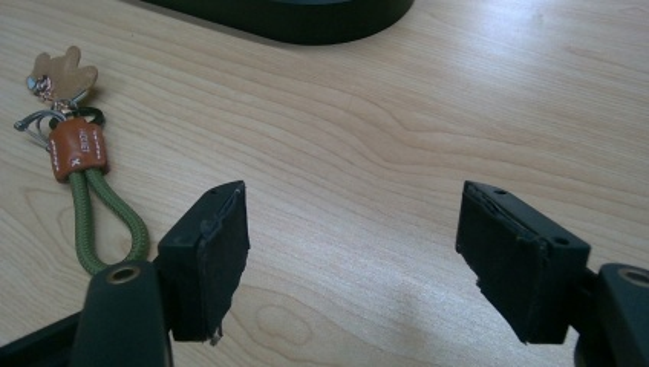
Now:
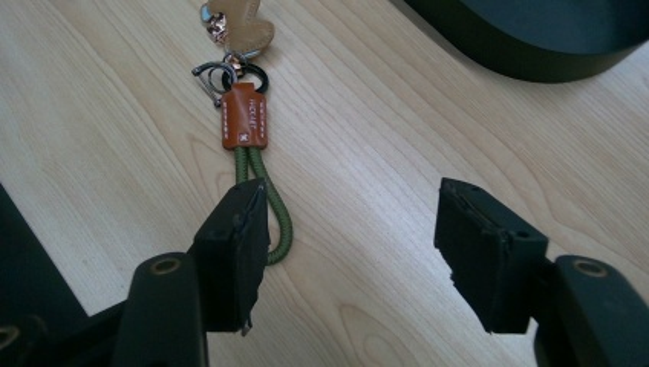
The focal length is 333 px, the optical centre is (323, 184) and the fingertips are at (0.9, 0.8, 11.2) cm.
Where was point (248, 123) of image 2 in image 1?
[79, 148]
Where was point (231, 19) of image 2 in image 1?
[54, 75]
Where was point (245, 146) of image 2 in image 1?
[79, 169]
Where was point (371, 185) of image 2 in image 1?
[225, 165]
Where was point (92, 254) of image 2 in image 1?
out of view
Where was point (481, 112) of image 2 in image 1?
[311, 75]
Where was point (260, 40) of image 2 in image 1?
[85, 82]
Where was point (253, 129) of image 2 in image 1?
[86, 153]
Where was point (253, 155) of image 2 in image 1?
[91, 176]
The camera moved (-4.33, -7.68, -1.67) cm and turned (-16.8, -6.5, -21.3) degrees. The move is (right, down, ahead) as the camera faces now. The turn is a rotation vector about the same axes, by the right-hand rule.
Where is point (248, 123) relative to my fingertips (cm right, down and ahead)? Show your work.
Match in image 1: (79, 148)
Lens distortion: small
With the camera's turn undone = (79, 148) rotated by (16.8, 6.5, 21.3) degrees = (157, -35)
Parallax in y = -35 - 123 = -158 px
Pixels from centre = -35 - 184 = -219 px
Depth = (focal length * move down - pixels from centre * move ahead) / parallax = (333 * (-7.68) - (-219) * (-1.67)) / (-158) = (-2557.44 - 365.73) / (-158) = -2923.17 / (-158) = 18.5 cm
Right of the camera = (x - centre x) * depth / focal length = (248 - 323) * 18.5 / 333 = -4.2 cm
Down from the camera = (y - centre y) * depth / focal length = (123 - 184) * 18.5 / 333 = -3.4 cm
From the fingertips = (right, down, depth) - fingertips = (-4.2, -3.4, 18.5) - (0.9, 0.8, 11.2) = (-5.1, -4.2, 7.3) cm
Between the fingers? no
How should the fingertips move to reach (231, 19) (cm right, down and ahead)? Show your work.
Match in image 1: (54, 75)
Lens distortion: small
With the camera's turn undone = (54, 75) rotated by (16.8, 6.5, 21.3) degrees = (147, -133)
Parallax in y = -133 - 19 = -152 px
Pixels from centre = -133 - 184 = -317 px
Depth = (focal length * move down - pixels from centre * move ahead) / parallax = (333 * (-7.68) - (-317) * (-1.67)) / (-152) = (-2557.44 - 529.39) / (-152) = -3086.83 / (-152) = 20.3 cm
Right of the camera = (x - centre x) * depth / focal length = (231 - 323) * 20.3 / 333 = -5.6 cm
Down from the camera = (y - centre y) * depth / focal length = (19 - 184) * 20.3 / 333 = -10.1 cm
From the fingertips = (right, down, depth) - fingertips = (-5.6, -10.1, 20.3) - (0.9, 0.8, 11.2) = (-6.5, -10.9, 9.1) cm
Between the fingers? no
